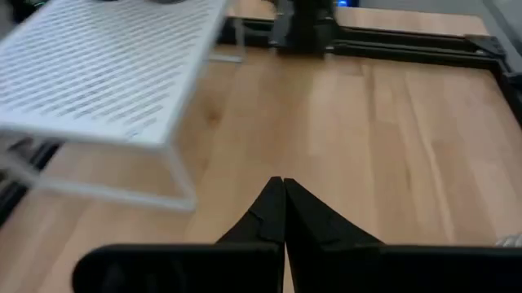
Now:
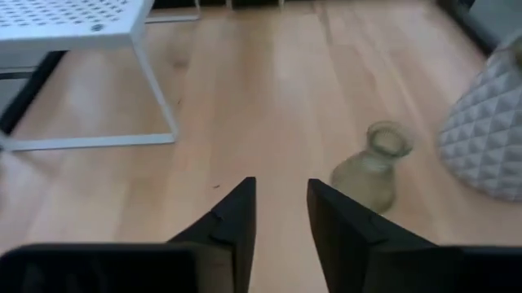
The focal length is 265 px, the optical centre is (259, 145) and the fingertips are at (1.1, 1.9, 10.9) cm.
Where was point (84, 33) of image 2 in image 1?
[115, 138]
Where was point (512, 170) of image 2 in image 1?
out of view
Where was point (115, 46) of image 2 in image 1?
[143, 153]
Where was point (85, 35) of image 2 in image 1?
[116, 141]
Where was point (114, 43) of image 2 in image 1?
[143, 151]
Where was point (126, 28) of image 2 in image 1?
[156, 139]
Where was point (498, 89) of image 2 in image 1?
out of view
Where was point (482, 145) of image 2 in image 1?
out of view
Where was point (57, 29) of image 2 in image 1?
[89, 128]
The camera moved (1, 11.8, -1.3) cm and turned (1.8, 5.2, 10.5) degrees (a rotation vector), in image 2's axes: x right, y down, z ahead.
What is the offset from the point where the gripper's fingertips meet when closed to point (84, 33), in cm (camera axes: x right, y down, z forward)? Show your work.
Same point in image 1: (115, 138)
Lens distortion: small
Without the rotation = (115, 138) rotated by (-1.8, -5.2, -10.5) degrees = (84, 176)
Parallax in y = 176 - 33 = 143 px
Pixels from centre = 176 - 145 = 31 px
Depth = (focal length * move down - pixels from centre * move ahead) / parallax = (265 * 11.8 - 31 * (-1.3)) / 143 = (3127 - (-40.3)) / 143 = 3167.3 / 143 = 22.1 cm
Right of the camera ~ -14.7 cm
Down from the camera ~ -9.5 cm
From the fingertips = (right, down, depth) - fingertips = (-14.7, -9.5, 22.1) - (1.1, 1.9, 10.9) = (-15.8, -11.4, 11.2) cm
Between the fingers? no
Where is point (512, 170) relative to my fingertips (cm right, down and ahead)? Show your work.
Same point in image 1: out of view, so can't triangulate
Estimated depth ~ 24.3 cm
Right of the camera ~ 23.5 cm
Down from the camera ~ 2.3 cm
From the fingertips = (right, down, depth) - fingertips = (23.5, 2.3, 24.3) - (1.1, 1.9, 10.9) = (22.4, 0.4, 13.4) cm
Between the fingers? no
